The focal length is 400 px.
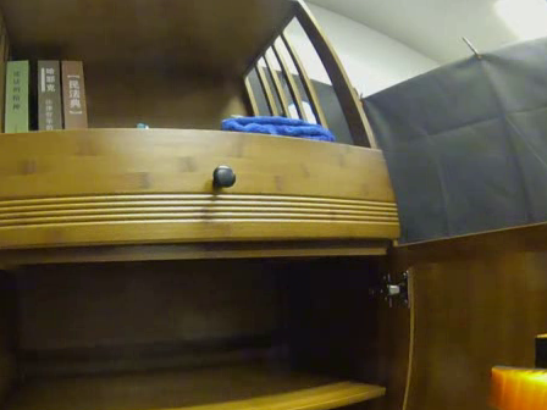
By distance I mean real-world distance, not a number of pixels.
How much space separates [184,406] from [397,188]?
1.19 meters

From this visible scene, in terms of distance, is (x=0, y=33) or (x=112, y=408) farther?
(x=0, y=33)

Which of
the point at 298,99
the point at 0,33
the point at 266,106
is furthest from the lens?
the point at 266,106

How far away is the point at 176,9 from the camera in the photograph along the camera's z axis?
709 millimetres

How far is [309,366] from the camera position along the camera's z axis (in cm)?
66.2

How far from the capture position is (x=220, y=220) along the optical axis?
0.44 meters

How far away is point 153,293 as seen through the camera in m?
0.69

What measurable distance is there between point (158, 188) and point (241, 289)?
0.44 meters

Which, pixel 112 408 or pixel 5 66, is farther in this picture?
pixel 5 66

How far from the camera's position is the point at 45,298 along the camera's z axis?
1.922 ft

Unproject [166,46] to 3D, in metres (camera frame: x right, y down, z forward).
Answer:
(-0.195, -0.419, 0.827)

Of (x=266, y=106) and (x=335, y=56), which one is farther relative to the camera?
(x=266, y=106)

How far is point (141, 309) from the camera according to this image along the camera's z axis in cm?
67.1

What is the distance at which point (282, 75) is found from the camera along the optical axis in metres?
0.87

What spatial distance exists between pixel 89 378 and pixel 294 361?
15.40 inches

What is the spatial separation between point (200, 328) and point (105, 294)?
0.20 metres

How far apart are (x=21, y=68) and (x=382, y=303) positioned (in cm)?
76.0

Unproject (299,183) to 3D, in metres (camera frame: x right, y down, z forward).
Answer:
(0.035, -0.031, 0.503)

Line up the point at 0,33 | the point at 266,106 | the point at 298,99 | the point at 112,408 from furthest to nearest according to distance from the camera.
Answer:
the point at 266,106 → the point at 298,99 → the point at 0,33 → the point at 112,408

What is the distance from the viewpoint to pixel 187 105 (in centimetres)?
92.1

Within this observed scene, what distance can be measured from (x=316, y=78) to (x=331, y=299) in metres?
0.98

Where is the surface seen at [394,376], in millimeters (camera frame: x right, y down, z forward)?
(201, 246, 501)

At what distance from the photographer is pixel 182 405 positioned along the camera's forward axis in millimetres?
429
